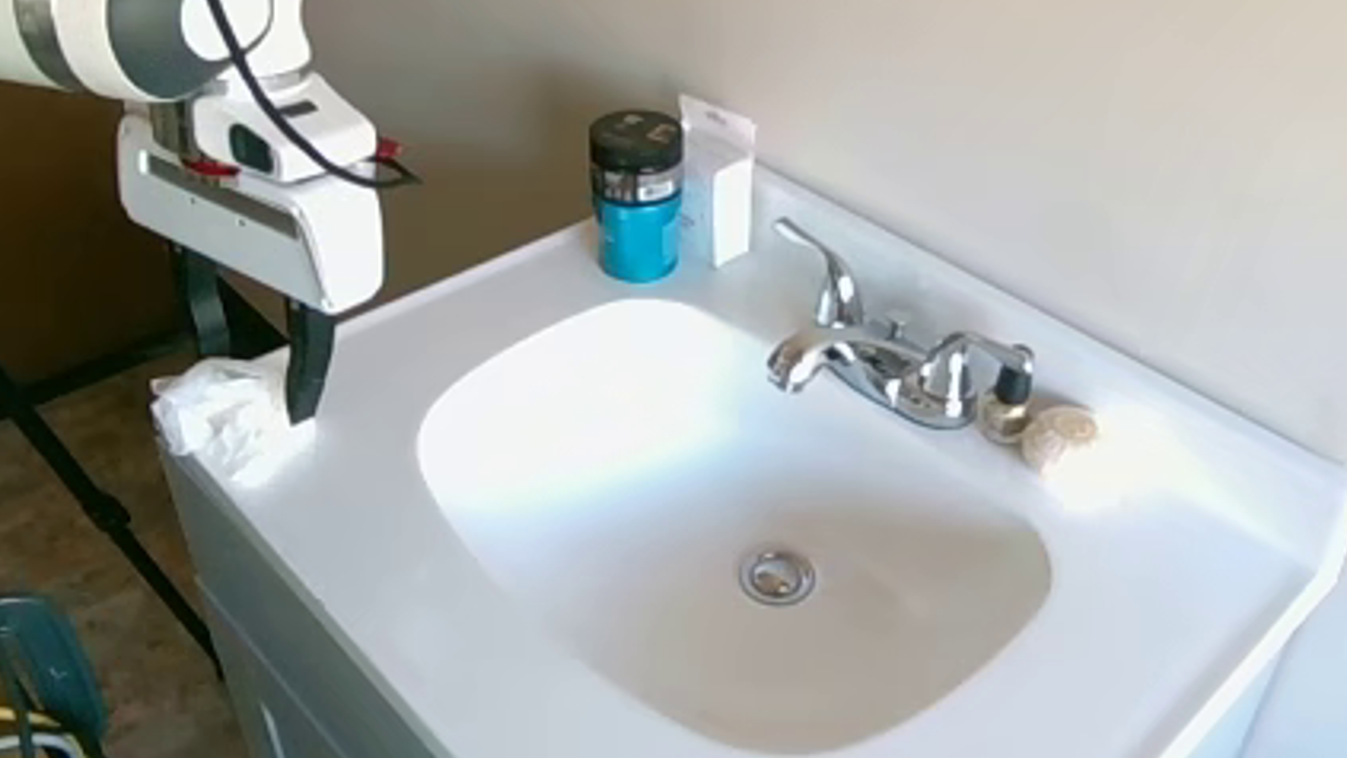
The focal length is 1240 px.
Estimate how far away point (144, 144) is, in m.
0.742
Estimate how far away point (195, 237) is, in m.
0.743
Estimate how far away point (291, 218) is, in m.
0.687
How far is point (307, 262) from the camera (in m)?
0.687
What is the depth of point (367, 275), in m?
0.700
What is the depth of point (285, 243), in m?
0.694
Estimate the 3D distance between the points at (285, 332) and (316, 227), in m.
0.100
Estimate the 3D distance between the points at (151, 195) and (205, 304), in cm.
7.5
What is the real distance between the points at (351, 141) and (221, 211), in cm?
10.3
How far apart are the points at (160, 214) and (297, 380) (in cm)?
13.4
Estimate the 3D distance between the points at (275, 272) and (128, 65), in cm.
17.1
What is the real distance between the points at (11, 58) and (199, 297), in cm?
23.3
